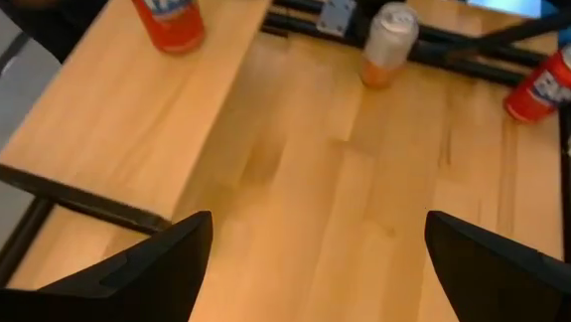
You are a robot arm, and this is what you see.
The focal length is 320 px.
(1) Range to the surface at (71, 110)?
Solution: 14 inches
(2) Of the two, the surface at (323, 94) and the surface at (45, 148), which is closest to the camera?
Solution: the surface at (45, 148)
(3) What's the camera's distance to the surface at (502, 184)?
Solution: 19 inches
